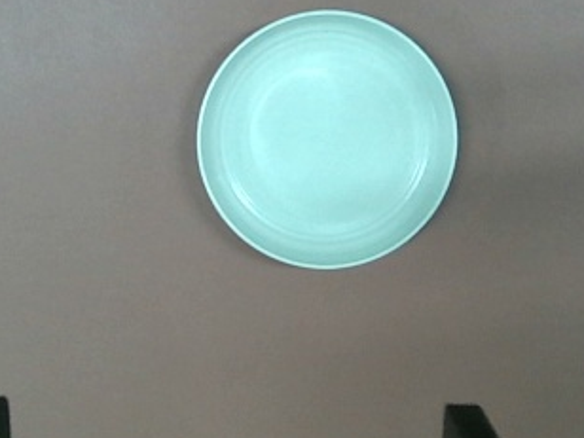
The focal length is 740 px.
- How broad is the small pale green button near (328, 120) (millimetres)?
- about 182 millimetres
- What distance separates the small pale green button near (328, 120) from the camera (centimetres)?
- about 53.3 centimetres
